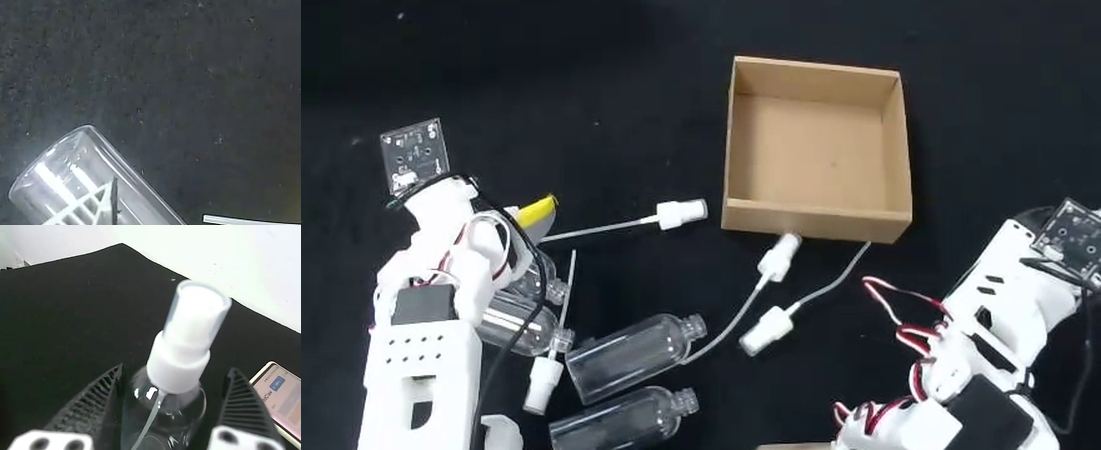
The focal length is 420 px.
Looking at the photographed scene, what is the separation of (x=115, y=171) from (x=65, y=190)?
0.02 meters

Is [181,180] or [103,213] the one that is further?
[181,180]

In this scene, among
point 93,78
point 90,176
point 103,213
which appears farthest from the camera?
point 93,78

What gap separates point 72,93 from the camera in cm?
20.5

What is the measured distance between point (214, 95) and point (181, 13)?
1.90 inches

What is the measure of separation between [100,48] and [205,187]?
8.6 centimetres

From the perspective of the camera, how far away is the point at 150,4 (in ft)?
0.74

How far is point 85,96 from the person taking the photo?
20.5 cm

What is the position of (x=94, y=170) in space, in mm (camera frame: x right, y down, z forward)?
(-21, 22, 164)

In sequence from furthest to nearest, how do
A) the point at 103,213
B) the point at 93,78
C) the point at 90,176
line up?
the point at 93,78 → the point at 90,176 → the point at 103,213

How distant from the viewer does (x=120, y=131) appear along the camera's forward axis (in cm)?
20.1

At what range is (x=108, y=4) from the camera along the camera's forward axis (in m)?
0.22

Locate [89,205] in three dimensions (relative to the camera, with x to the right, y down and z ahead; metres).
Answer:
(-0.017, 0.026, 0.119)

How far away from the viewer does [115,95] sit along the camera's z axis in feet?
0.68

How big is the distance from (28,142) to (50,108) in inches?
0.74

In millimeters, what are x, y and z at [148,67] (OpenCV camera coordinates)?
(-1, -22, 214)

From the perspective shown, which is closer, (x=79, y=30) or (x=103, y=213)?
(x=103, y=213)

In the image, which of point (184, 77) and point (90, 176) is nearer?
point (90, 176)

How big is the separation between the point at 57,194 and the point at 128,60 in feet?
0.27

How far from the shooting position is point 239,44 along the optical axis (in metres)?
0.22

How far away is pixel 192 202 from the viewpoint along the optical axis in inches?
7.59

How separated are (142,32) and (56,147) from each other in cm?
8.3

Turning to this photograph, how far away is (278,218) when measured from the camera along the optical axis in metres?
0.19
